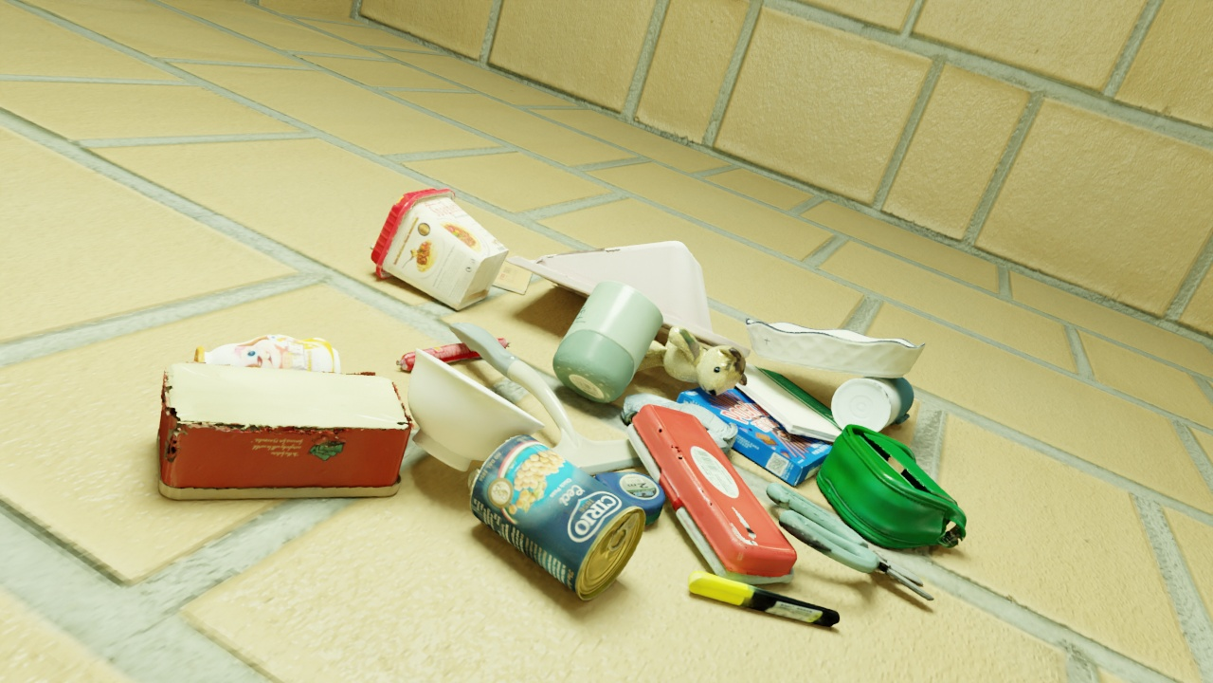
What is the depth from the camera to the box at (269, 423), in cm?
63.8
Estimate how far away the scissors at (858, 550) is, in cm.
74.6
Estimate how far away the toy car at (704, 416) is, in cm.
89.2
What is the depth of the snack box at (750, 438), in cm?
93.7
